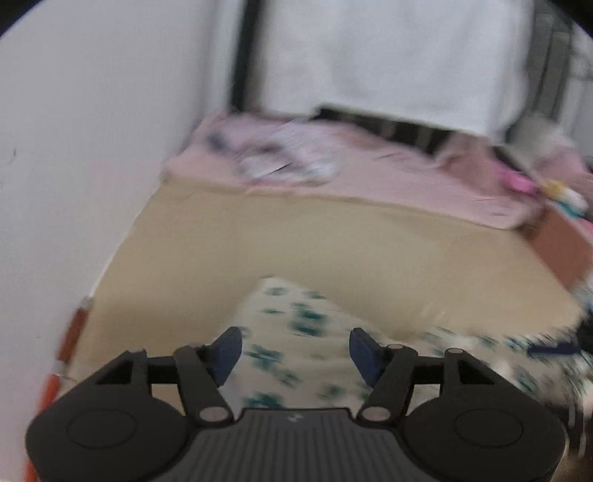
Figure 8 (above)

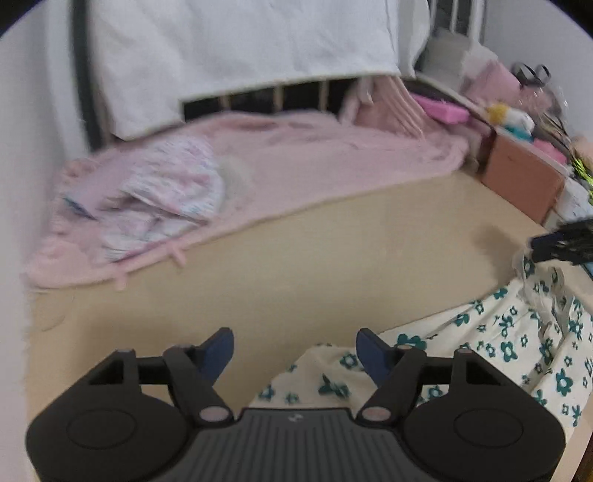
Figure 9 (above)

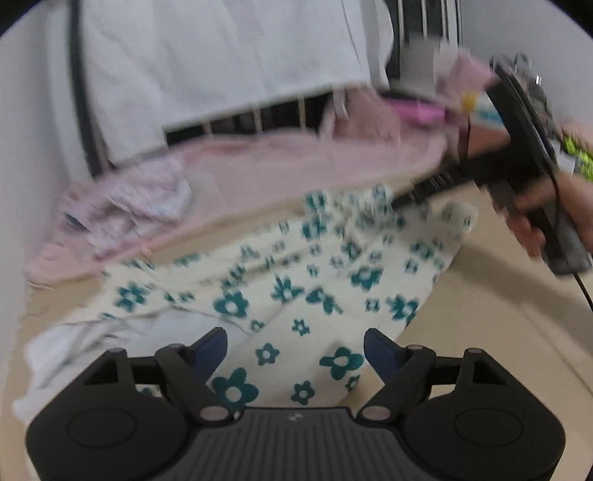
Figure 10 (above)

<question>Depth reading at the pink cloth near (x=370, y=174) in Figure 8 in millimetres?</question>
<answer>Around 542 millimetres.</answer>
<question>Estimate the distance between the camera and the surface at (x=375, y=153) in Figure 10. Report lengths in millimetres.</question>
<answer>Roughly 595 millimetres from the viewpoint.</answer>
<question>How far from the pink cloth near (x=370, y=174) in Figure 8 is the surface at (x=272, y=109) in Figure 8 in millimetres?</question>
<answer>Straight line: 284 millimetres.</answer>
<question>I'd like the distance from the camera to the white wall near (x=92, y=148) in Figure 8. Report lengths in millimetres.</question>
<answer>Around 206 millimetres.</answer>
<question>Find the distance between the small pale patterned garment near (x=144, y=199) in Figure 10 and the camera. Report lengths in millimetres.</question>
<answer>That's 302 millimetres.</answer>
